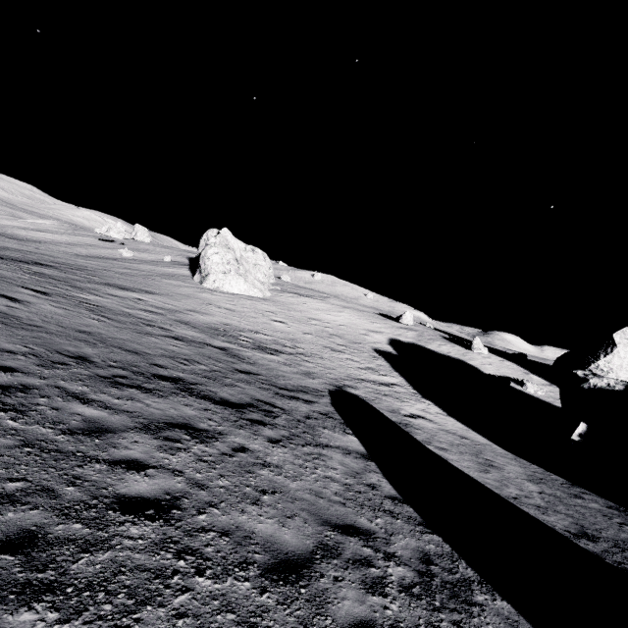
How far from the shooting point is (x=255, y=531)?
467cm

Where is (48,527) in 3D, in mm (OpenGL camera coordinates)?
(-2950, -2372, -3490)

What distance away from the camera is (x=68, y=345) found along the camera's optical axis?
9250mm

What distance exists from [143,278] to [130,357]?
80.3ft

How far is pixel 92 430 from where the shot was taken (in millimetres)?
5684

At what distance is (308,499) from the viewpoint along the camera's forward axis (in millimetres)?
6039

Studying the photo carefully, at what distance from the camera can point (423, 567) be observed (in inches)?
207

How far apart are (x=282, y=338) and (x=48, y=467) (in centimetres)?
1893

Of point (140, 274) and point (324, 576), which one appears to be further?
point (140, 274)

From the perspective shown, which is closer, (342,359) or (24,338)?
(24,338)

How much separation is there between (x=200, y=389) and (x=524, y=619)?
8.79 meters

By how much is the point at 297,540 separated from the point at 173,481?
7.20ft

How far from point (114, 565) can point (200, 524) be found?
1219 mm

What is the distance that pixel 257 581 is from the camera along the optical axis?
12.6 ft

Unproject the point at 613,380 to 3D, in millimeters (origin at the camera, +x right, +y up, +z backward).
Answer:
(13574, -2999, -14219)

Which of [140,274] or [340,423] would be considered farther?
[140,274]

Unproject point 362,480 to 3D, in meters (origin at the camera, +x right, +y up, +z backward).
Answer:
(1.21, -4.14, -7.82)

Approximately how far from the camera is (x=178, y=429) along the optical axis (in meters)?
6.88

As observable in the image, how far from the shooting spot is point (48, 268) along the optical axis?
2234 centimetres

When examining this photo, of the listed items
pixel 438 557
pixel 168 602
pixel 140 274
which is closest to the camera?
pixel 168 602

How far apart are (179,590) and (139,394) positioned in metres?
5.45

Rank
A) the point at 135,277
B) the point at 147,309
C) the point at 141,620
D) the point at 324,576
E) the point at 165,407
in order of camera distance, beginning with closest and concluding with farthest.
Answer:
the point at 141,620 → the point at 324,576 → the point at 165,407 → the point at 147,309 → the point at 135,277

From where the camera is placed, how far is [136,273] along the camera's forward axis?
112 feet
